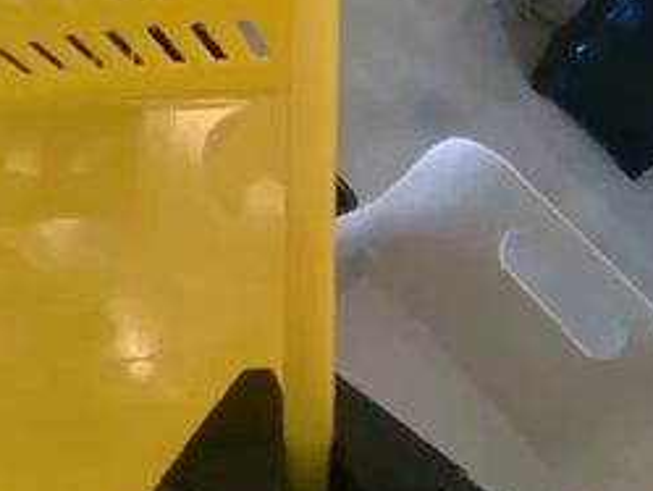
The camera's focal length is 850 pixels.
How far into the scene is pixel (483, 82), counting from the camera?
About 97.7 inches.

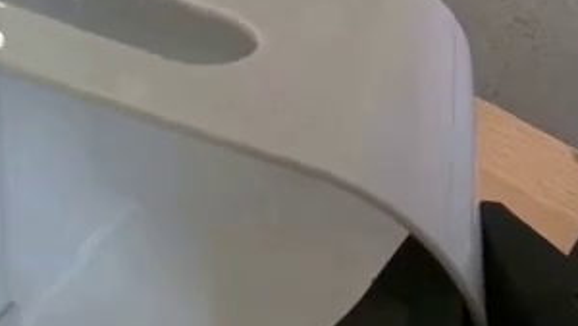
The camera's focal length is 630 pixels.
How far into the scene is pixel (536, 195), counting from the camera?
About 9.9 inches.

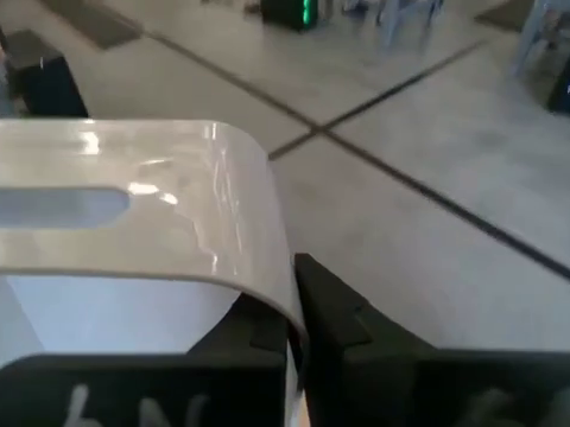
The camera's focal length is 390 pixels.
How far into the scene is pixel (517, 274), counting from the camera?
About 57.8 inches.

